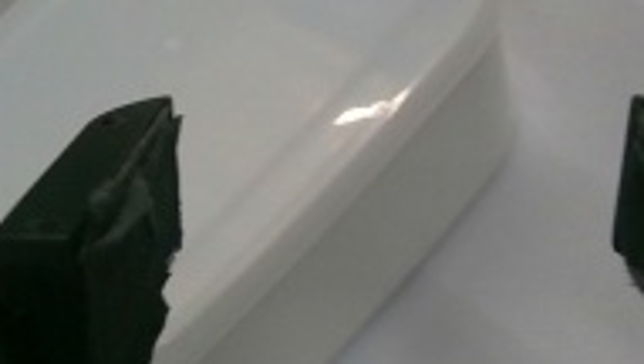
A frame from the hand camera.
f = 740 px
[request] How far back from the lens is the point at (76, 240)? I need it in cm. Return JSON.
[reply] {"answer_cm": 6.7}
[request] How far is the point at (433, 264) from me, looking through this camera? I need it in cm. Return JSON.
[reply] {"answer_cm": 18.9}
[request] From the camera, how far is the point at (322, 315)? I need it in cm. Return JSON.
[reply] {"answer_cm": 19.3}
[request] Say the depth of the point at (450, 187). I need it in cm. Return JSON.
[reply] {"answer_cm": 19.7}
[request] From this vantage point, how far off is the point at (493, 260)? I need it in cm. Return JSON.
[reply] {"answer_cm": 18.4}
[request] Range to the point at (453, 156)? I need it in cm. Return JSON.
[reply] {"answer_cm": 20.0}
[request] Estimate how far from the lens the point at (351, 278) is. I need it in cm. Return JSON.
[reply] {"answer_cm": 19.5}
